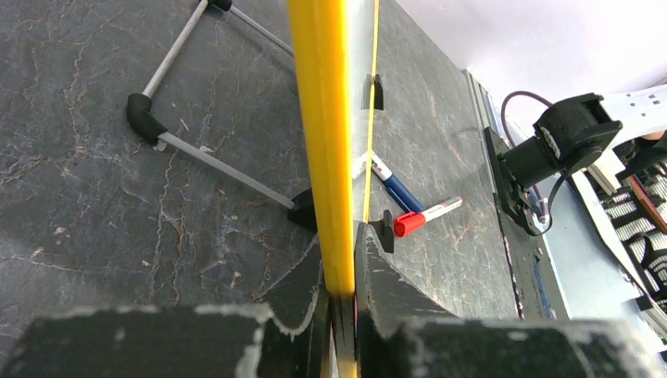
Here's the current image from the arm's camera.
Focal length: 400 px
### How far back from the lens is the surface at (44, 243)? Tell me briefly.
The depth of the surface at (44, 243) is 149 millimeters.

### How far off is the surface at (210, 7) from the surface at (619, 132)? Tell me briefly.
As the crow flies, the surface at (619, 132) to the surface at (210, 7) is 493 millimeters.

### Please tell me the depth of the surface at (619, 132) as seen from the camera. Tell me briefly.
From where the picture was taken, the surface at (619, 132) is about 486 millimeters away.

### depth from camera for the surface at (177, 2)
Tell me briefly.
The camera sees the surface at (177, 2) at a depth of 272 millimeters.

